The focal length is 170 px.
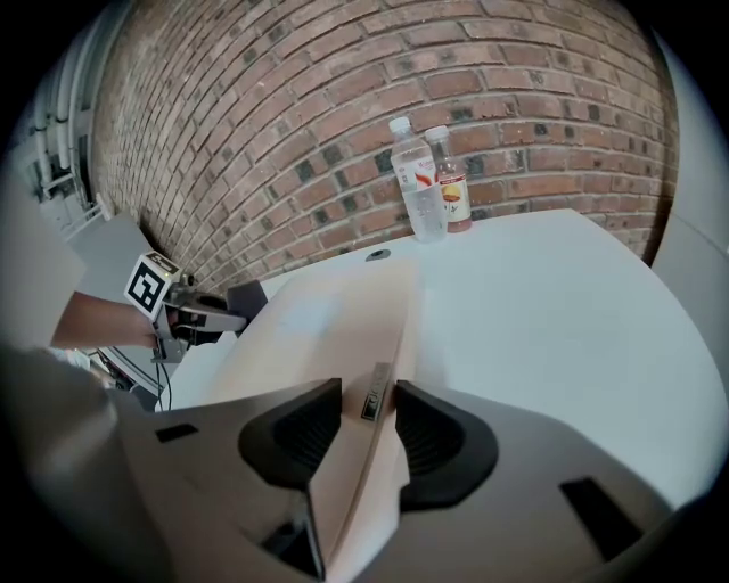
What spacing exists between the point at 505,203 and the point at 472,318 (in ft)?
1.074

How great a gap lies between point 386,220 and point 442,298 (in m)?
0.263

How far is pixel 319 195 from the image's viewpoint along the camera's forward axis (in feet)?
1.243

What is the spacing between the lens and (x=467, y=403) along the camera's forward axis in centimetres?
6.8

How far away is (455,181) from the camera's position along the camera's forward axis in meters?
0.255

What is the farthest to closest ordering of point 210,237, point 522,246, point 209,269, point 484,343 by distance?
point 209,269 > point 210,237 > point 522,246 > point 484,343

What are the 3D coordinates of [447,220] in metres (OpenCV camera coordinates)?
(0.156, -0.145, 0.300)

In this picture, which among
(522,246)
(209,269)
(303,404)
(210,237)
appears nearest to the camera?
(303,404)

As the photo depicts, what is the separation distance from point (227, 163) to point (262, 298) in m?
0.442

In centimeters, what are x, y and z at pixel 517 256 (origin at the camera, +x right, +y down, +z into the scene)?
(22.9, -5.8, 20.9)

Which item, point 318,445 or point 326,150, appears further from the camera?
point 326,150

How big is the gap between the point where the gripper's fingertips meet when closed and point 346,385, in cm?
2.0

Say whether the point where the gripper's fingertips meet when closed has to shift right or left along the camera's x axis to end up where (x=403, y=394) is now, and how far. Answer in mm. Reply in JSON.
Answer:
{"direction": "right", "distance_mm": 29}

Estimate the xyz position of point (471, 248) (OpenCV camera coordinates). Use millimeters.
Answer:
(181, -80, 267)

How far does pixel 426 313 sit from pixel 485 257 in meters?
0.141

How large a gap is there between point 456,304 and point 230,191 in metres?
0.641

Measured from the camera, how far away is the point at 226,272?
0.638 metres

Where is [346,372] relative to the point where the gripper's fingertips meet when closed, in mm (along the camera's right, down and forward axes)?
(-8, 7, 18)

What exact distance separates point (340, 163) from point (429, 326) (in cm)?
37.6

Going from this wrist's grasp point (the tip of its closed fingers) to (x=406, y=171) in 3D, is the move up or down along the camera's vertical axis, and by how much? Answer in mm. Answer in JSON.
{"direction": "up", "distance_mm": 254}

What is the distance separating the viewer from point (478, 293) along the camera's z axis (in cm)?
20.0

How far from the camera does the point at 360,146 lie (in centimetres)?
29.3

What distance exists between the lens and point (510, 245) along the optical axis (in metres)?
0.231

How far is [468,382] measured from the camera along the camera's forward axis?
0.136 meters

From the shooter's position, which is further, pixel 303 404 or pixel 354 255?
pixel 354 255

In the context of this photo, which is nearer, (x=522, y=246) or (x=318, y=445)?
(x=318, y=445)

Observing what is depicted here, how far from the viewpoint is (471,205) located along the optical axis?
0.328m
